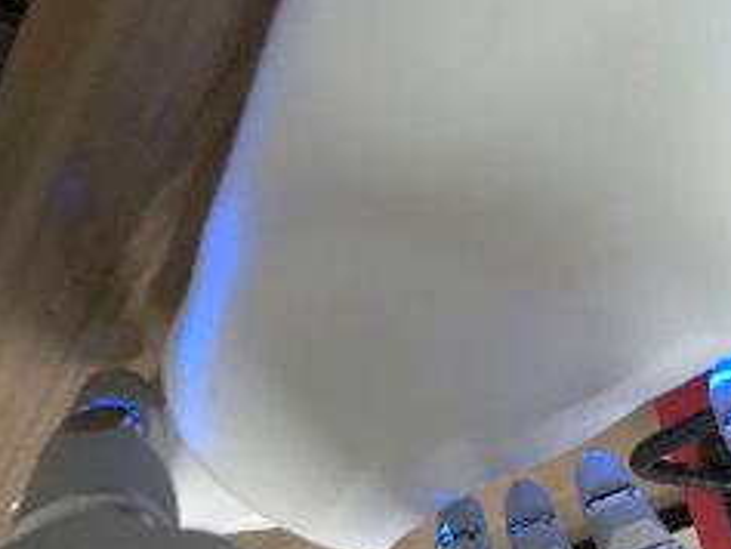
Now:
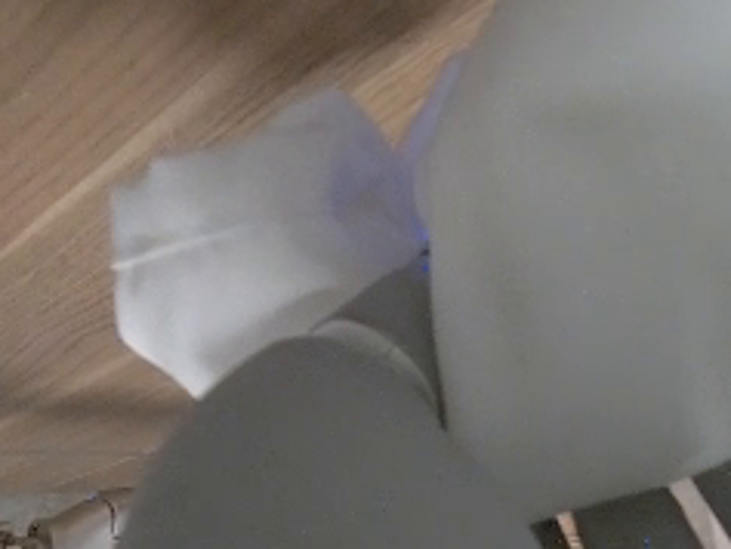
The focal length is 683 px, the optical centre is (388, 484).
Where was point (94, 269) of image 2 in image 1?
hidden
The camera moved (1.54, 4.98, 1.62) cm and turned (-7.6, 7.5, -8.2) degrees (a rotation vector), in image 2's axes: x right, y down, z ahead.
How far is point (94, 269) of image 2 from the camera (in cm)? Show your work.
In image 1: hidden, so can't triangulate
Depth ≈ 29.4 cm
